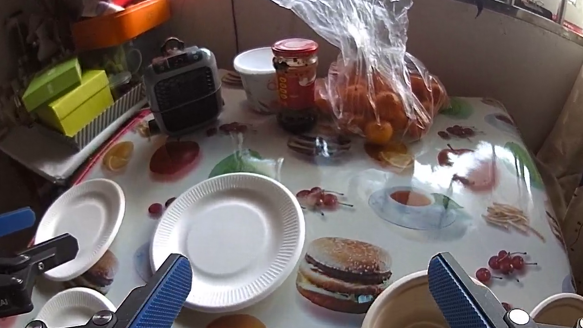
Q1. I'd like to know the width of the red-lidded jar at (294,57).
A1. Approximately 0.053 meters.

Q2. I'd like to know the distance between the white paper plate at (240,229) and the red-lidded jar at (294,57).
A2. Approximately 0.230 meters.

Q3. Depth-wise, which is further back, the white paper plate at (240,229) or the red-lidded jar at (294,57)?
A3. The red-lidded jar.

